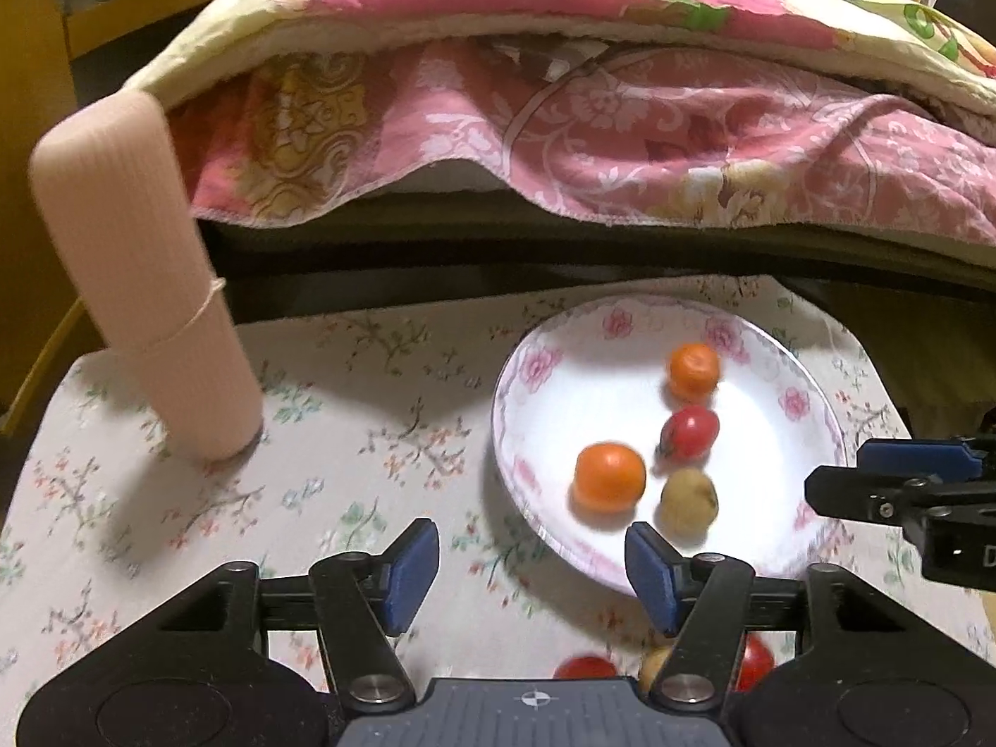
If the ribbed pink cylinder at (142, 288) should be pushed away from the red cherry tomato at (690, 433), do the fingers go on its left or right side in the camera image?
right
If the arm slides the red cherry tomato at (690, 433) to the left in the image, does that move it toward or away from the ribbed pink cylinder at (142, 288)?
toward
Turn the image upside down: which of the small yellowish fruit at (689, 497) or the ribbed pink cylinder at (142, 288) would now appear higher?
the small yellowish fruit
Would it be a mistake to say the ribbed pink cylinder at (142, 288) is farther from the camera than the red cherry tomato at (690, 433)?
yes
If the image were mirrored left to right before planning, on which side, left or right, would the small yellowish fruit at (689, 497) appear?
left
